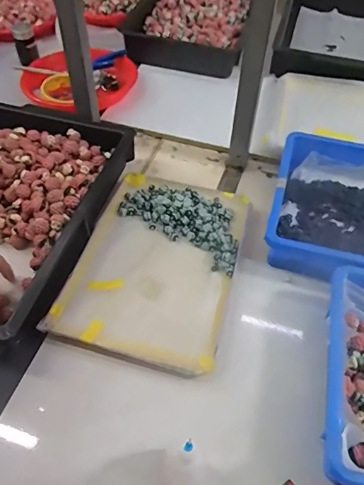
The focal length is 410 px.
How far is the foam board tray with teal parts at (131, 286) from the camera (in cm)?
55.1
